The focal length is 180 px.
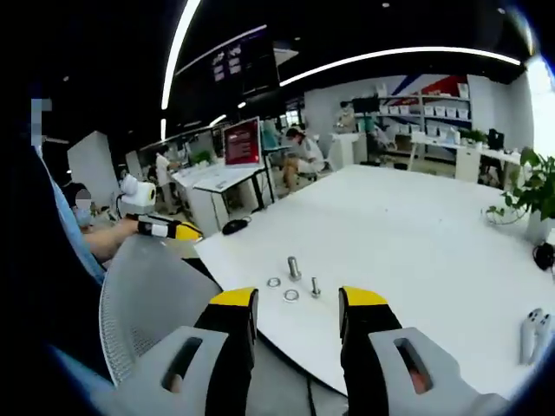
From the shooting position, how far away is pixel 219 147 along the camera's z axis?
4.131m

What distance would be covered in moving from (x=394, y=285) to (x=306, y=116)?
5308mm

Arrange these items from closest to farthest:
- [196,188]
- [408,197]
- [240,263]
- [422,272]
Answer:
[422,272] < [240,263] < [408,197] < [196,188]

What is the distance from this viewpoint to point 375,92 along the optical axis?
12.887 feet

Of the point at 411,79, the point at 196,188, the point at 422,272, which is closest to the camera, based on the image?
the point at 422,272

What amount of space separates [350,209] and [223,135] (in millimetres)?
856

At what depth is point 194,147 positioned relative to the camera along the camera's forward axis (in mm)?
3974

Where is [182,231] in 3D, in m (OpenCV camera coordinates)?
(-0.209, 0.045, 0.309)

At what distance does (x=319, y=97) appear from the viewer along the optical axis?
4.449 metres

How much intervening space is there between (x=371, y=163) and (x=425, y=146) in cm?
173.6

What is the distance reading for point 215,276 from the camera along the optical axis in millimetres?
477

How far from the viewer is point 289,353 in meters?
0.255

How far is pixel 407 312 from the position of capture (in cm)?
27.0

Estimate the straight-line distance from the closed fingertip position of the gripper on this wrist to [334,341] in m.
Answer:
0.240

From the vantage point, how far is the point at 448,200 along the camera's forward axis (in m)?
0.590

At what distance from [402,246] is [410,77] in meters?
5.348

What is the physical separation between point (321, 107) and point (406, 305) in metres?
5.277

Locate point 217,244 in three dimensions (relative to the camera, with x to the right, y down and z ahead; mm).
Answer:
(-275, 136, 640)

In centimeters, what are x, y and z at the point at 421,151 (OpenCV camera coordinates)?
(316.8, -138.6, 346.0)

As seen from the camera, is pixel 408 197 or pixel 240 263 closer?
pixel 240 263

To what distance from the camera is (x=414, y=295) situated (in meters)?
0.299

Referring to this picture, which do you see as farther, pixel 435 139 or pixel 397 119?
pixel 397 119

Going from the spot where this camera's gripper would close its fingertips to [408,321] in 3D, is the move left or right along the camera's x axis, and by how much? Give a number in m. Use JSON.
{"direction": "right", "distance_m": 0.217}

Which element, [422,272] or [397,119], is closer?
[422,272]

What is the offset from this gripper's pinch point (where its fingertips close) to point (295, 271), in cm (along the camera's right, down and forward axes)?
(0.0, 9.5, 29.1)

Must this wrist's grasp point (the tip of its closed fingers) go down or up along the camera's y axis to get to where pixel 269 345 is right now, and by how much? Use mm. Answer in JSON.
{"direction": "down", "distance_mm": 208}

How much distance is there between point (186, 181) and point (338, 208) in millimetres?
2275
